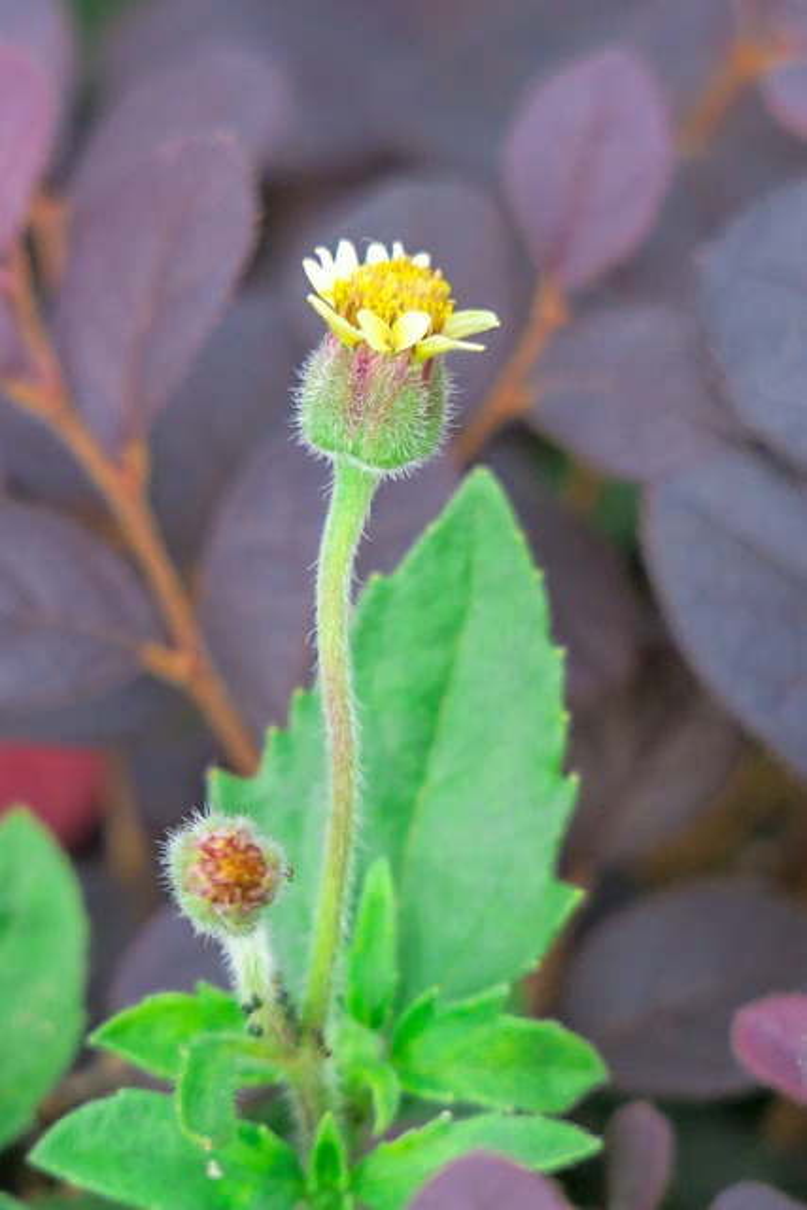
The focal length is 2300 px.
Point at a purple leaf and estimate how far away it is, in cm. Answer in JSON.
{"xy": [152, 282], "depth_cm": 17.9}
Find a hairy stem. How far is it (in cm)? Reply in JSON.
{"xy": [337, 730], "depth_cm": 14.0}
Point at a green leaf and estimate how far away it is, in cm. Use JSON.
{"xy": [441, 759], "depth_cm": 16.1}
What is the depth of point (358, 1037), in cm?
15.2
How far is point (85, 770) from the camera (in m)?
0.21
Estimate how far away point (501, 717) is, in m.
0.16
